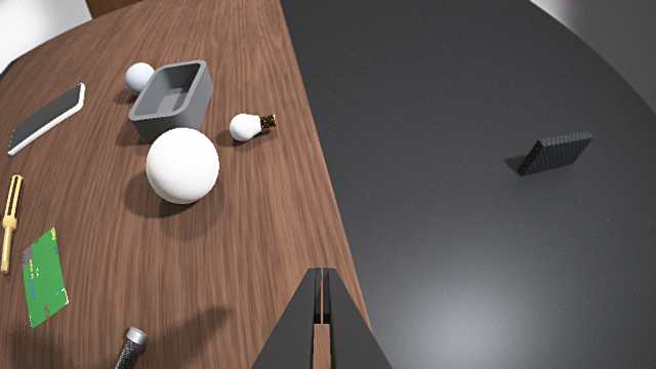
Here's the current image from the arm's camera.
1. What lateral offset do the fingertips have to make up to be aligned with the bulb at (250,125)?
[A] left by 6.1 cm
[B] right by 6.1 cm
[A]
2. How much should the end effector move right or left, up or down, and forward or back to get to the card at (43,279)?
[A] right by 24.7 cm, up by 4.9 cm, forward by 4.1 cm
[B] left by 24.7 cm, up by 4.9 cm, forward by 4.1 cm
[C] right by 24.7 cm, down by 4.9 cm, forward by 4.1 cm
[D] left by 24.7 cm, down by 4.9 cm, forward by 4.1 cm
[D]
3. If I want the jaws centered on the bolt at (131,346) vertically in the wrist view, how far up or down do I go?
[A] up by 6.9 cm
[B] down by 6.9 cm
[B]
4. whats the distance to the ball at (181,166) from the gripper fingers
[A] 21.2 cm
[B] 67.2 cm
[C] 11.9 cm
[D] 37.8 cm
[C]
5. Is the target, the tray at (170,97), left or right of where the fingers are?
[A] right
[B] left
[B]
